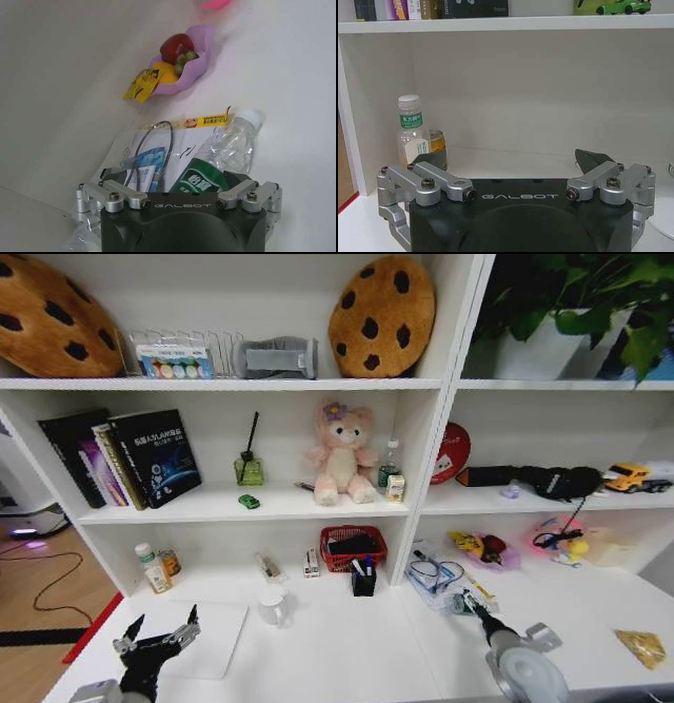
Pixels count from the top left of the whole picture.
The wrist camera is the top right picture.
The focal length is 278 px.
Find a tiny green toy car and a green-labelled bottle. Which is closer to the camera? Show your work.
Tiny green toy car: pixel (624, 5), depth ≈ 40.2 cm
Green-labelled bottle: pixel (412, 133), depth ≈ 52.4 cm
Comparison: 40.2 < 52.4
Answer: tiny green toy car
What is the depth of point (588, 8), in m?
0.568
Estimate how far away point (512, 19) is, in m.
0.400
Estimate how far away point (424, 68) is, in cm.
71.8
